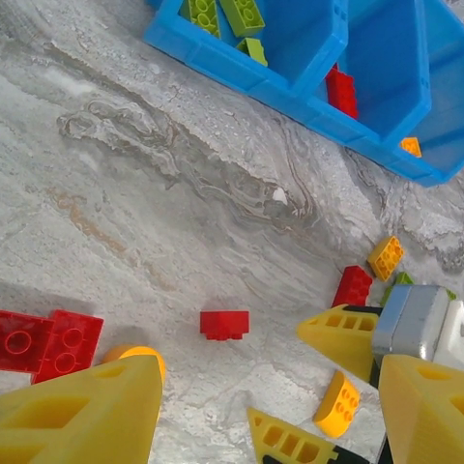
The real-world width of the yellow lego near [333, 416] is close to 3.7 centimeters.
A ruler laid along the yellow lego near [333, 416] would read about 5.9 centimeters.
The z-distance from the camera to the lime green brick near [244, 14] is 40.3 centimeters.
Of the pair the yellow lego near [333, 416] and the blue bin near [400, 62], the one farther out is the blue bin.
